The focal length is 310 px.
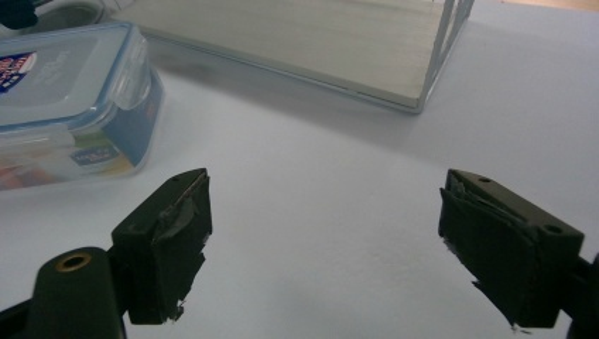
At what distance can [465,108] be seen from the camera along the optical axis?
0.25m

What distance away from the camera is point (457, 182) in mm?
88

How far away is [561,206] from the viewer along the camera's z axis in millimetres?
193

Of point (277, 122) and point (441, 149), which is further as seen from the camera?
point (277, 122)

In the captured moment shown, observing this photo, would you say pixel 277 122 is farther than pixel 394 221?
Yes

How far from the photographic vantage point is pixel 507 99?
249mm

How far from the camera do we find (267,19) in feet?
1.11

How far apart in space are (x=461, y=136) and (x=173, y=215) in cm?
22.5

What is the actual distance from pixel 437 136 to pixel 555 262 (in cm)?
18.7

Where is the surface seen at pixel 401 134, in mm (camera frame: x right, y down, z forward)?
(81, -27, 240)

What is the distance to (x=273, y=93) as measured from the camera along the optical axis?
28.5 centimetres

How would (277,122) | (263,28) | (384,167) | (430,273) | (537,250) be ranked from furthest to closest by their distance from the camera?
(263,28) > (277,122) > (384,167) > (430,273) > (537,250)

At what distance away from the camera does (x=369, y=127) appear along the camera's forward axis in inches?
9.78

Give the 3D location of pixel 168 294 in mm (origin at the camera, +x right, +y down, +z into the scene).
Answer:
(-29, 28, 69)

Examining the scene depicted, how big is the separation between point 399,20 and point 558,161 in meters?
0.19

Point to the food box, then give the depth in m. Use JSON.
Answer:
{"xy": [67, 106], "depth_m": 0.195}

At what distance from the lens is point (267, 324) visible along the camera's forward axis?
0.564 feet

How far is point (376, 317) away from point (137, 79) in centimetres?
23.4
